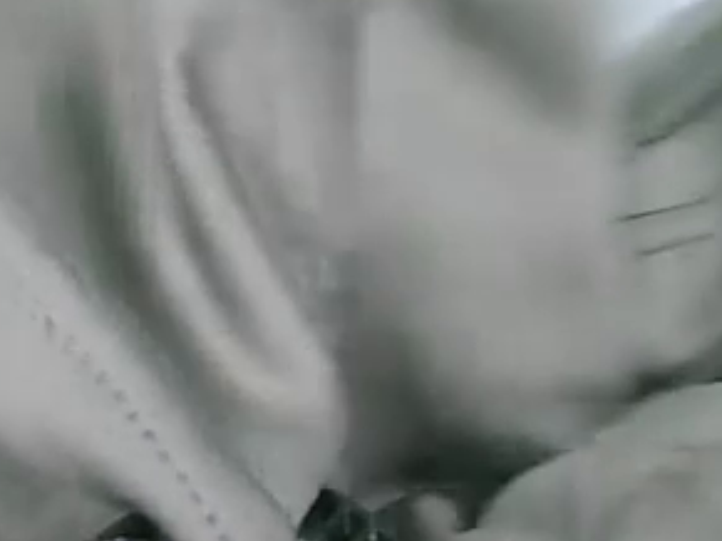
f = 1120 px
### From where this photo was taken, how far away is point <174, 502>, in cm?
12.7 cm from the camera.

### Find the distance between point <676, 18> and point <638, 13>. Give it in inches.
~0.2 in

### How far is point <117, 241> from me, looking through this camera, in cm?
I'd say 14.1 cm.

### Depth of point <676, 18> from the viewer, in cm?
It's about 17.3 cm away.

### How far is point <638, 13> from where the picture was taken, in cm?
I'd say 17.2 cm.

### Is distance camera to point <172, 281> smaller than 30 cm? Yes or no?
yes

